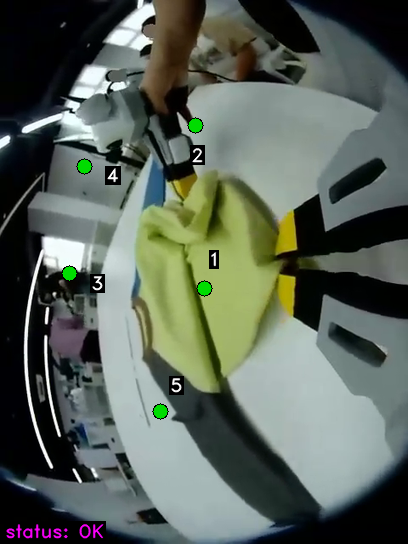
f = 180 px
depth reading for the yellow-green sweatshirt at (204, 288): 192 mm.
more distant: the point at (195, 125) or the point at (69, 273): The point at (69, 273).
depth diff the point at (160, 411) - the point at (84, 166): -3112 mm.
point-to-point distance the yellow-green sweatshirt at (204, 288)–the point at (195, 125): 335 mm.
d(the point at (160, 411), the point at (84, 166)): 5029 mm.
